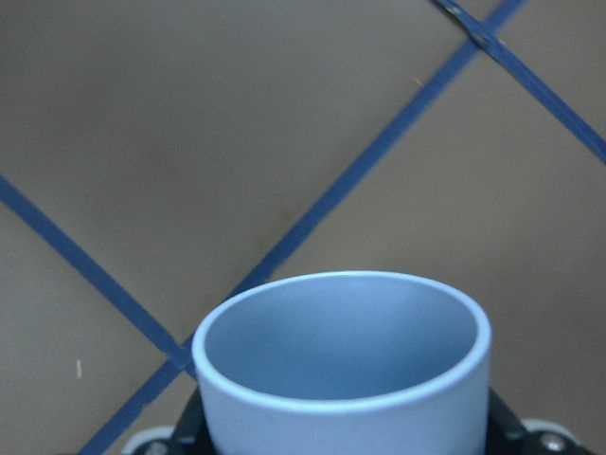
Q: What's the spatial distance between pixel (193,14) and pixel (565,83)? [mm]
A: 209 mm.
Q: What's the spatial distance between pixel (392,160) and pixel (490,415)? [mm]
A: 154 mm.
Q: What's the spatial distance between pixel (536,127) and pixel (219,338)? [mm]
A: 210 mm.
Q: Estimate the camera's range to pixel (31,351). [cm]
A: 22.9 cm.
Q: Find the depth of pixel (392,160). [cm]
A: 23.9 cm.
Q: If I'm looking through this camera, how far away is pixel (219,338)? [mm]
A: 128 mm.
